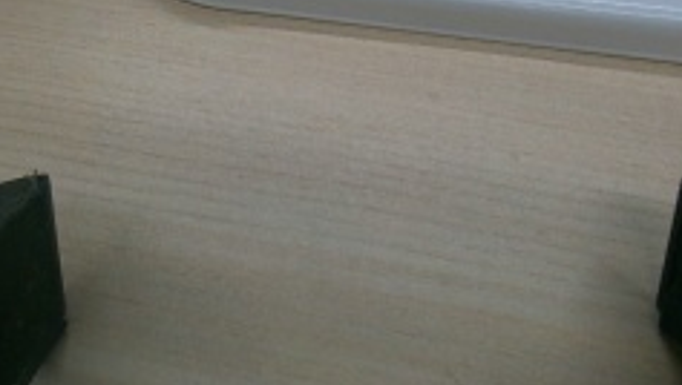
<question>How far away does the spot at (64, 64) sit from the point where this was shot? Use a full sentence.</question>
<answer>The camera sees the spot at (64, 64) at a depth of 4.5 in.</answer>
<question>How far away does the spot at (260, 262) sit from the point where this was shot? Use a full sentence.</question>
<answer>The camera sees the spot at (260, 262) at a depth of 3.9 in.</answer>
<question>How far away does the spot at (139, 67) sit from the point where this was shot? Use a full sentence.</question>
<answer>The camera sees the spot at (139, 67) at a depth of 4.5 in.</answer>
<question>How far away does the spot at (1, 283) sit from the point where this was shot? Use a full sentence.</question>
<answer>The camera sees the spot at (1, 283) at a depth of 2.6 in.</answer>
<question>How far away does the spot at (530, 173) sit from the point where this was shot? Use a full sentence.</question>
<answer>The camera sees the spot at (530, 173) at a depth of 4.3 in.</answer>
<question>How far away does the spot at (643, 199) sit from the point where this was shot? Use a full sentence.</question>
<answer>The camera sees the spot at (643, 199) at a depth of 4.3 in.</answer>
